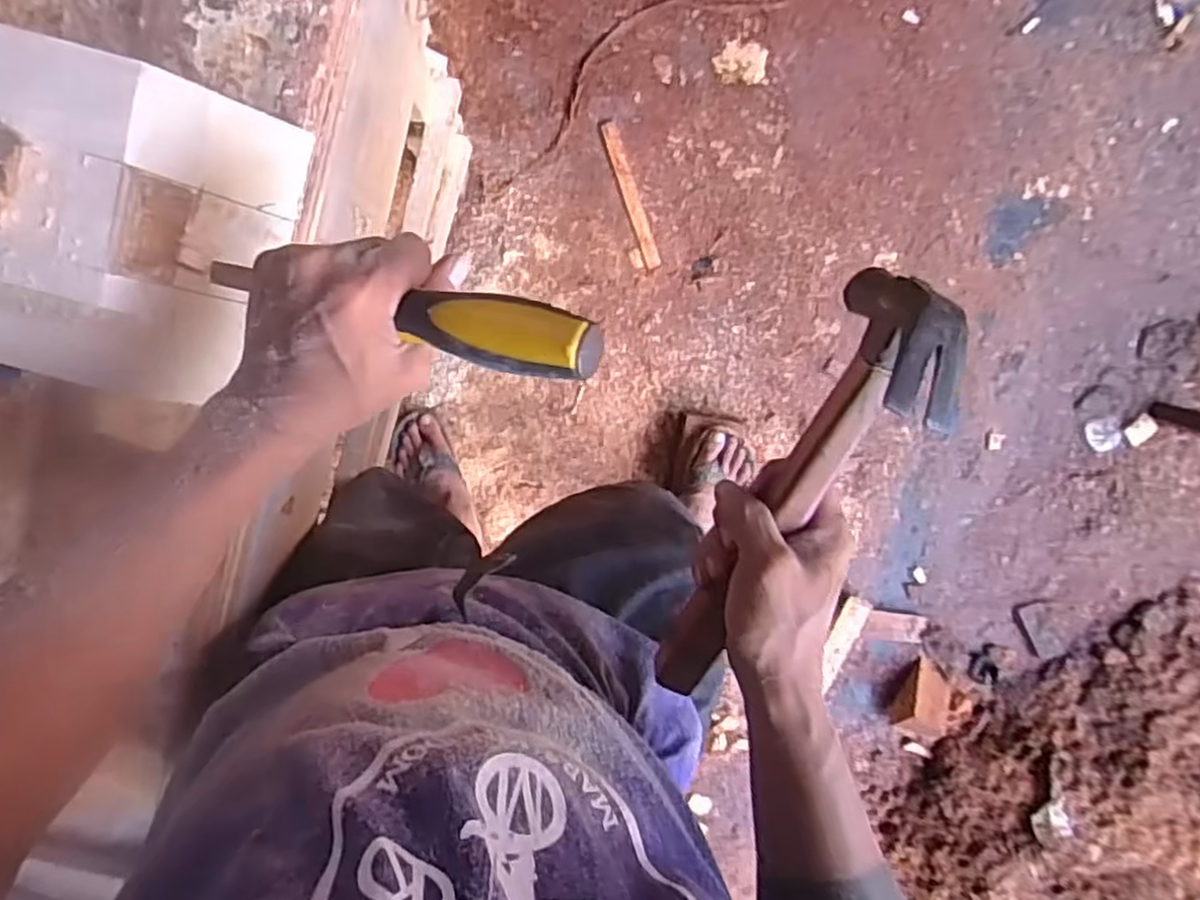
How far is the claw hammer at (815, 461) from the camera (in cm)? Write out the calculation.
Edges: (904, 275), (689, 695)
Real size across the view ~ 27.1 cm
Size in pixels = sqrt((904 - 689)**2 + (695 - 275)**2) = 472 px
Focal length ~ 750 px
Distance = focal length * real size / size in pixels = 750 * 27.1 / 472 = 43.1 cm
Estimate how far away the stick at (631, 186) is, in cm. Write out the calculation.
Edges: (608, 120), (652, 271)
Real size across the view ~ 26.0 cm
Size in pixels = sqrt((652 - 608)**2 + (271 - 120)**2) = 157 px
Distance = focal length * real size / size in pixels = 750 * 26.0 / 157 = 124.2 cm
